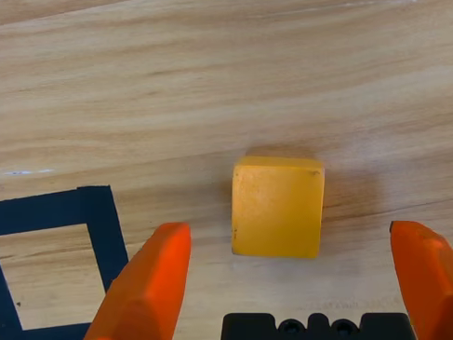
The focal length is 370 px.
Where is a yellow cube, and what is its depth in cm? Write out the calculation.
Position in the image: (277, 191)
Edge pixels: (232, 204), (320, 209)
Span in the image = √((320 − 232)² + (209 − 204)²) = 88 px
Actual span ≈ 3.8 cm
Depth = focal length × actual span ÷ span in the image = 370 × 3.8 ÷ 88 = 16.0 cm
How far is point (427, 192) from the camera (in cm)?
18.8
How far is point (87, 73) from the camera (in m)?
0.18
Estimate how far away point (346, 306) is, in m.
0.21
